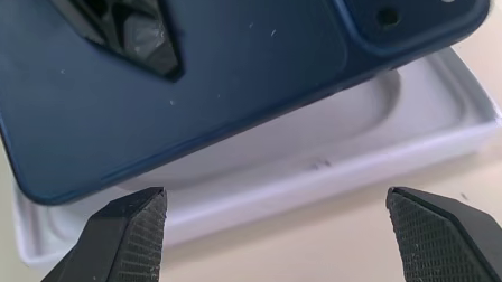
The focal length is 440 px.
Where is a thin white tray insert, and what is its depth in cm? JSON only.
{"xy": [256, 189], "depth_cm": 16.8}
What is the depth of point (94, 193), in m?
0.133
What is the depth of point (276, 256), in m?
0.158
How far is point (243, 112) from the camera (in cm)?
12.5
